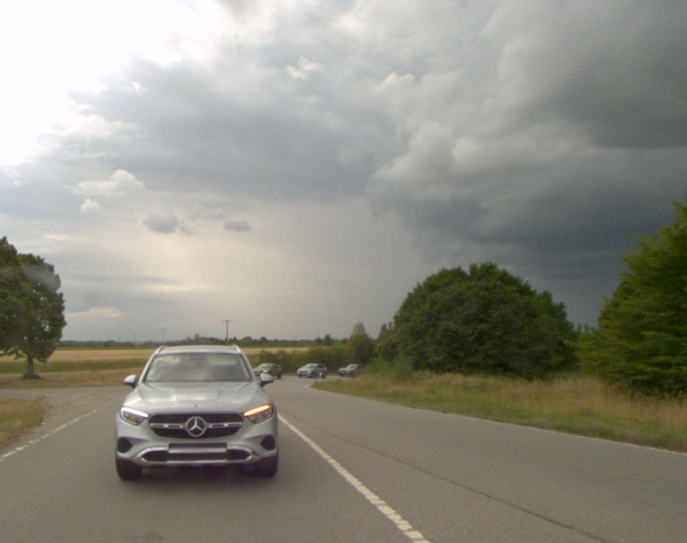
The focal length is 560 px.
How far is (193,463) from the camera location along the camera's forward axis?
544 cm

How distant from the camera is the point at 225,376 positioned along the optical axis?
26.9 feet

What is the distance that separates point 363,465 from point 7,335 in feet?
91.0

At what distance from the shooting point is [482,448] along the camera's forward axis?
32.2ft

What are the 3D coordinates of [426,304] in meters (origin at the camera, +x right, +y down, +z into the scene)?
(5.03, 2.37, 38.72)

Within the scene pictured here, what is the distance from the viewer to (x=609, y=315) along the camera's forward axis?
1960cm

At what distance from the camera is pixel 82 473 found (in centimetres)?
673

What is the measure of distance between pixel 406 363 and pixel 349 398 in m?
14.2

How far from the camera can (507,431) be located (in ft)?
41.5

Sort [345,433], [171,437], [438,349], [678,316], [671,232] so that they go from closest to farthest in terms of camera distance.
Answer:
[171,437], [345,433], [671,232], [678,316], [438,349]

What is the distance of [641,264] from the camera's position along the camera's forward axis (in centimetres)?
1843

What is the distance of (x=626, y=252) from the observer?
20.5 meters

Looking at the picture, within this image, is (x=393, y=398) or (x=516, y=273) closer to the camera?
(x=393, y=398)

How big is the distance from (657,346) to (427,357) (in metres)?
16.8

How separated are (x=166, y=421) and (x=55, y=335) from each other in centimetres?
3190

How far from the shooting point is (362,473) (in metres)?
7.31

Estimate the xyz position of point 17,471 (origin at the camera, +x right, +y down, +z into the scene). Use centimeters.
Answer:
(-452, 274, 669)

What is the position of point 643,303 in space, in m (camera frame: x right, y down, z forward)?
(9.26, 1.24, 20.14)

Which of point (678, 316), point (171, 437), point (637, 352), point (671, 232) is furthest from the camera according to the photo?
point (678, 316)

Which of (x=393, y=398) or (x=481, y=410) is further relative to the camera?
(x=393, y=398)

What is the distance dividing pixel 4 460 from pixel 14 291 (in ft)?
77.0

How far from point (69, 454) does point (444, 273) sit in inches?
1591

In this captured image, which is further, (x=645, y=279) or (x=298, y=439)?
(x=645, y=279)
